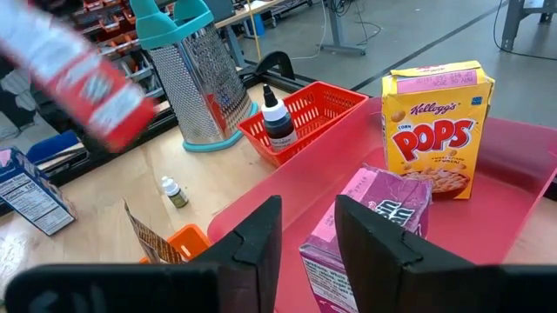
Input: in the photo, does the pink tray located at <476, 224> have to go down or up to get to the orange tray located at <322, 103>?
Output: up
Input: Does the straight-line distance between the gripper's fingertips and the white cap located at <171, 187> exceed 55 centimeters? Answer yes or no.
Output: No
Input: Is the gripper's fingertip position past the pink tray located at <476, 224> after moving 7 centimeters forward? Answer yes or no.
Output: No
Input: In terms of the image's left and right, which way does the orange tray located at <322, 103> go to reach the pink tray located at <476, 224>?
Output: right
